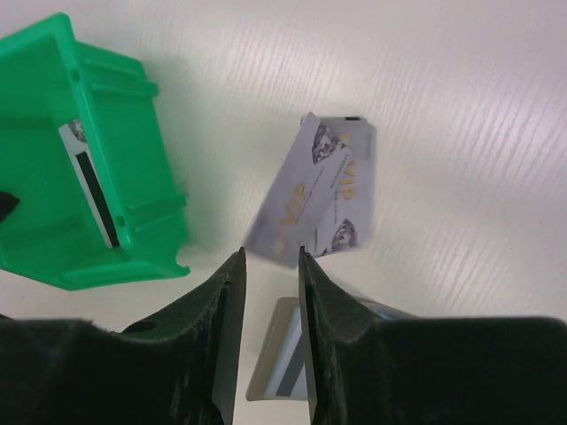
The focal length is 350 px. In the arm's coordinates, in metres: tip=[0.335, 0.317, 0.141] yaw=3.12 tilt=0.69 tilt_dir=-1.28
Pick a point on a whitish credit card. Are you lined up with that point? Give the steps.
Whitish credit card: pixel (345, 225)
Where the gripper would land, going straight down: (318, 204)
Offset right in the image ~ 0.023 m
Offset up in the image ~ -0.012 m
Image right, in the arm's axes = (cos(yaw), sin(yaw)) = (cos(3.12), sin(3.12)) = (-1.000, 0.022)
Image up, in the arm's axes = (-sin(yaw), cos(yaw)) = (-0.022, -1.000)
Move = offset right * image right + offset up * image up = 0.023 * (-1.000, 0.022) + (-0.012) * (-0.022, -1.000) = (-0.023, 0.013) m
Target = tip + move = (0.335, 0.317) + (-0.023, 0.013) = (0.312, 0.330) m
Length of the move = sqrt((-0.023)**2 + 0.013**2) = 0.026 m
Lined up (within 0.02 m)? 0.026 >= 0.02, so no
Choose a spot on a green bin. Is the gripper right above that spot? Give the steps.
Green bin: pixel (59, 81)
Where the gripper would land, going straight down: (318, 204)
Offset right in the image ~ -0.194 m
Offset up in the image ~ 0.095 m
Image right, in the arm's axes = (cos(yaw), sin(yaw)) = (cos(3.12), sin(3.12)) = (-1.000, 0.022)
Image up, in the arm's axes = (-sin(yaw), cos(yaw)) = (-0.022, -1.000)
Move = offset right * image right + offset up * image up = -0.194 * (-1.000, 0.022) + 0.095 * (-0.022, -1.000) = (0.192, -0.099) m
Target = tip + move = (0.335, 0.317) + (0.192, -0.099) = (0.527, 0.218) m
Length of the move = sqrt(0.192**2 + (-0.099)**2) = 0.216 m
Lined up (within 0.02 m)? 0.216 >= 0.02, so no
